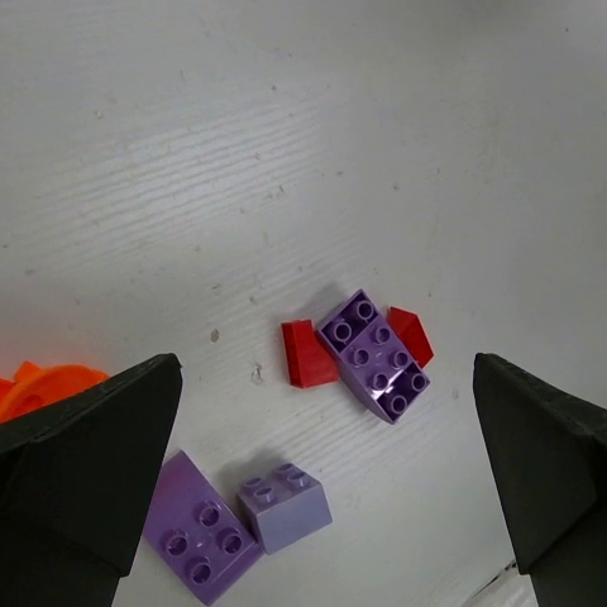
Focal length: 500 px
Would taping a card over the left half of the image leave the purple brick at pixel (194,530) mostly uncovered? no
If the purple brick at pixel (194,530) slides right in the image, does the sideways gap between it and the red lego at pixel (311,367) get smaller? yes
